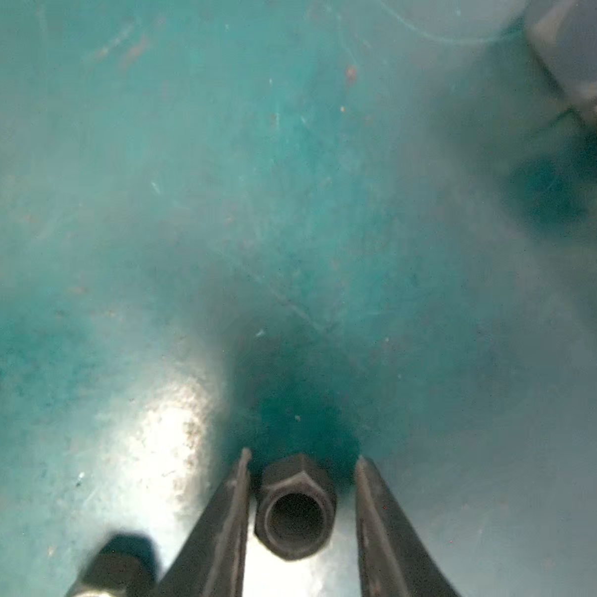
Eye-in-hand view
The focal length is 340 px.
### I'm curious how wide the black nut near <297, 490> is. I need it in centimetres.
I'd put it at 2.0 cm.

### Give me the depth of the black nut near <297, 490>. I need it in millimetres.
86 mm or so.

